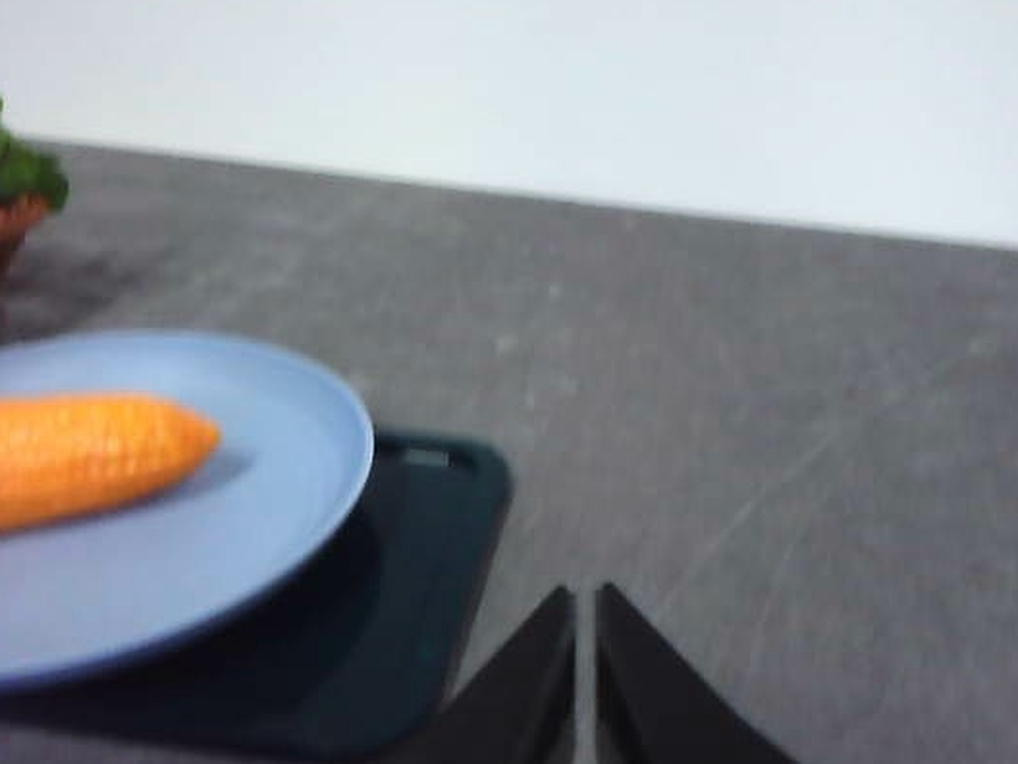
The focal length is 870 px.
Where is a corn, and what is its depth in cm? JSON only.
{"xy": [70, 460], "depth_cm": 29.5}
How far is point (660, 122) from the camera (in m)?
0.704
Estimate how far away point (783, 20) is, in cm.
65.7
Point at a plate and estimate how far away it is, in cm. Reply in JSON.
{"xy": [278, 502], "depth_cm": 33.1}
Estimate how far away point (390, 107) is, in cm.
71.8
